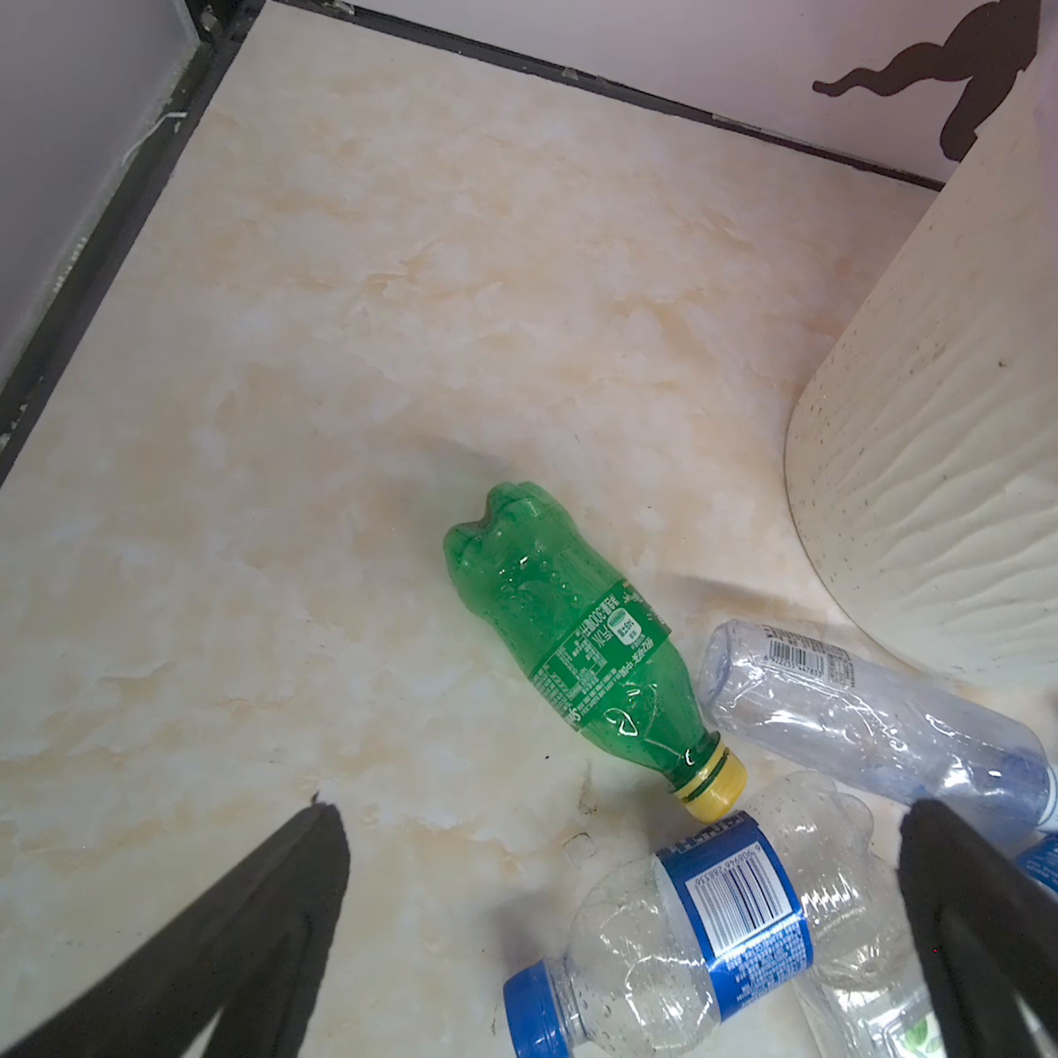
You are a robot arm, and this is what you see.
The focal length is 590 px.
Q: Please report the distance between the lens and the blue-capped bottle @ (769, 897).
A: Approx. 22.4 centimetres.
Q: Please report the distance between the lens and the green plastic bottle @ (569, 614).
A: Approx. 24.9 centimetres.
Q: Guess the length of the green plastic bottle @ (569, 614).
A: Approx. 15.8 centimetres.
